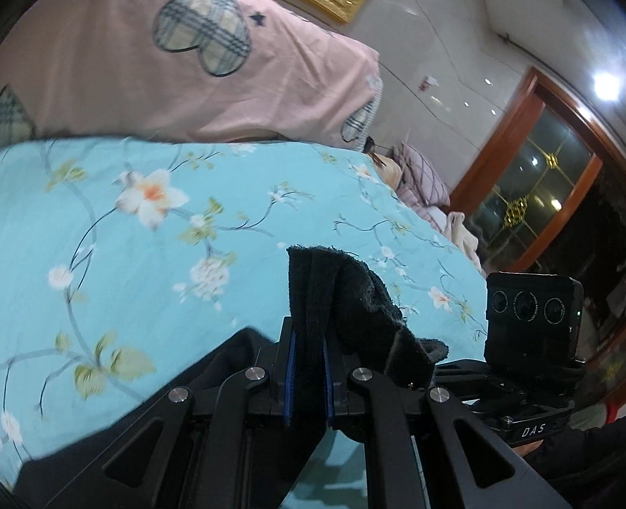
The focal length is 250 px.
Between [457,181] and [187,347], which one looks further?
[457,181]

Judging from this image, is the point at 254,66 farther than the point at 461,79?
No

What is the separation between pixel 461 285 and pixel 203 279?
0.579m

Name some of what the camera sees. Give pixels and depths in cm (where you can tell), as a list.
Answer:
- floral bedsheet (109, 239): 23.6 cm
- pink pillow (109, 68)

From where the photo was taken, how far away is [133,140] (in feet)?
1.138

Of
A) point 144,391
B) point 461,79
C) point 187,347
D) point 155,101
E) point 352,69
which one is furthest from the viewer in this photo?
point 461,79

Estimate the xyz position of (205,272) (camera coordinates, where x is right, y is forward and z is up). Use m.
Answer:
(-0.135, 0.296, -0.022)

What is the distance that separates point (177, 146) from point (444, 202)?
1.819 m

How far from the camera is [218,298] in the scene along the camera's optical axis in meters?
0.283

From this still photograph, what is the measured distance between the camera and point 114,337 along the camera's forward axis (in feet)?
0.597

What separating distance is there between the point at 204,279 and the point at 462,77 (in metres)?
2.135

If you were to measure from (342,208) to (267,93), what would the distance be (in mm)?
347

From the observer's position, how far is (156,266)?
26.0 centimetres

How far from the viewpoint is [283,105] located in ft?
1.882

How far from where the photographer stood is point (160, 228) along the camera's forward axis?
0.301 metres

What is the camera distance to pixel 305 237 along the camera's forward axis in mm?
421

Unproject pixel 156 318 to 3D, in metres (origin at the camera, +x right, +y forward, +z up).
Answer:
(-0.166, 0.225, -0.067)

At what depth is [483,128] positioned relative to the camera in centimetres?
150.0
